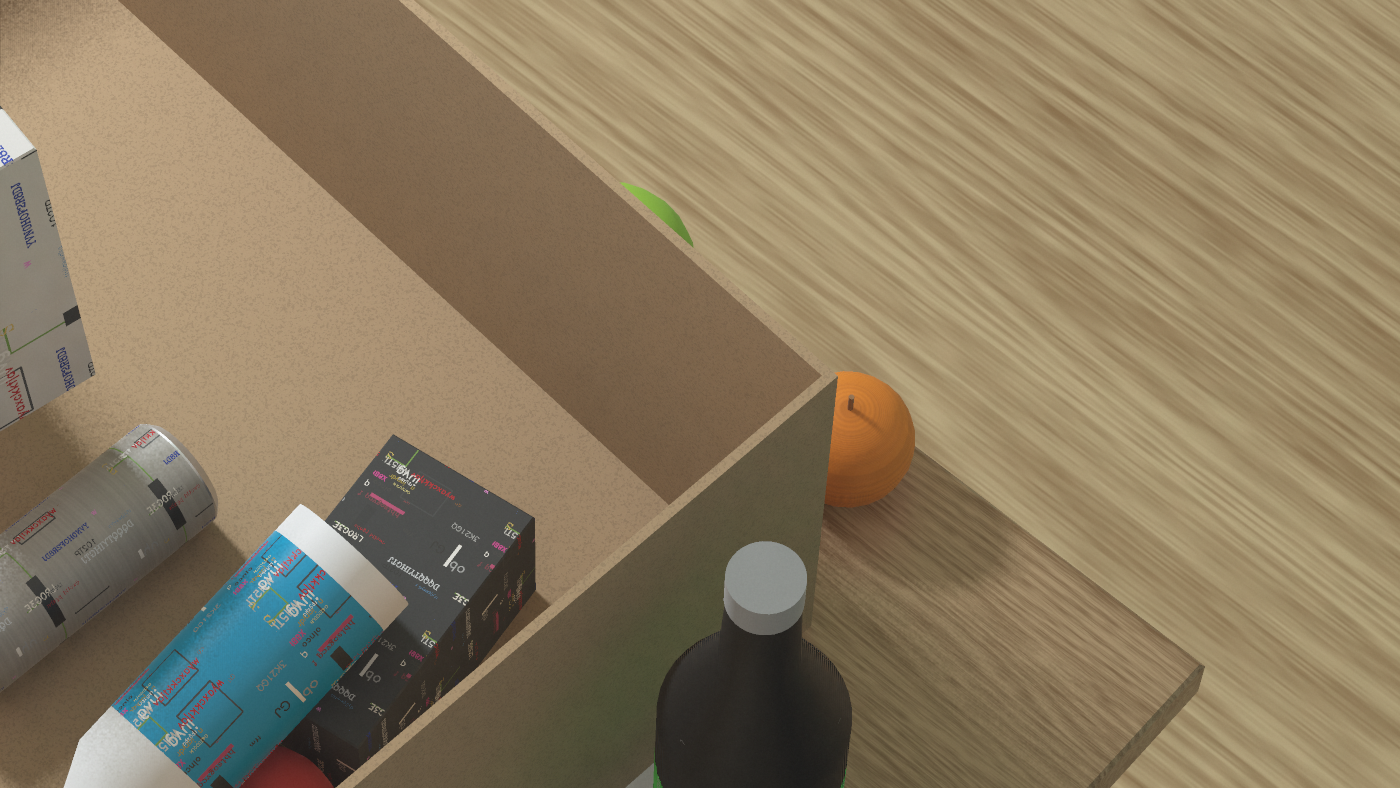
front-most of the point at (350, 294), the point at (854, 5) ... the point at (350, 294)
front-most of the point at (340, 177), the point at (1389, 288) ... the point at (340, 177)
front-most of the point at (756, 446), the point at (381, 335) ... the point at (756, 446)
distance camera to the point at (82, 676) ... 1.9 m
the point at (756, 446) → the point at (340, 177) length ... 0.4 m
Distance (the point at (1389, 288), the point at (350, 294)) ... 1.3 m
